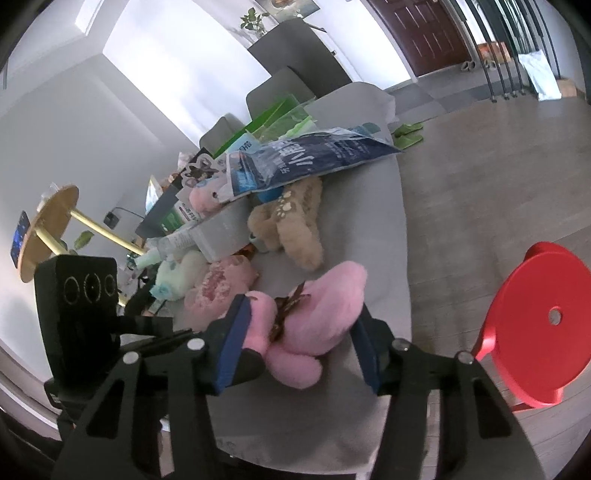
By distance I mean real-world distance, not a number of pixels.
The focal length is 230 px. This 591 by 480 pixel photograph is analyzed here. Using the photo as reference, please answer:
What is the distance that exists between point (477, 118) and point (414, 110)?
644 mm

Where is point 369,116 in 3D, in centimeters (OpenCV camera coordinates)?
(11.8, -19.6, 31.6)

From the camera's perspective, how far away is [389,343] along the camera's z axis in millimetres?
79

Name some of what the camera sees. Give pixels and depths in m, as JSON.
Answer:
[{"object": "blue printed bag", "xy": [309, 154], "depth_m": 0.211}]

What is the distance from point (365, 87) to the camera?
45.8 cm

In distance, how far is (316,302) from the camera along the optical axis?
10.3cm

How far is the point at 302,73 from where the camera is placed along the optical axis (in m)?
1.12

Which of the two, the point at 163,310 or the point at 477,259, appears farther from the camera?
the point at 477,259

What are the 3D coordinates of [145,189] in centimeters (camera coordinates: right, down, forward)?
(-98.6, -33.4, 126.3)

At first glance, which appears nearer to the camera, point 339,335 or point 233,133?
point 339,335

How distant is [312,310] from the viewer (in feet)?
0.34

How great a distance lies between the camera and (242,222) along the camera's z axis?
9.44 inches

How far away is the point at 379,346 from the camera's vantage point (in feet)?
0.25

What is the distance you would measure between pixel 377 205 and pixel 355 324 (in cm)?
11.5

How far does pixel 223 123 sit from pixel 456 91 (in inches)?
79.80

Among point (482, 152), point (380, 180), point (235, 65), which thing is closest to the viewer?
point (380, 180)

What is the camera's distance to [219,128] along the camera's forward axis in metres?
1.43

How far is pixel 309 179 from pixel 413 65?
2.93 metres
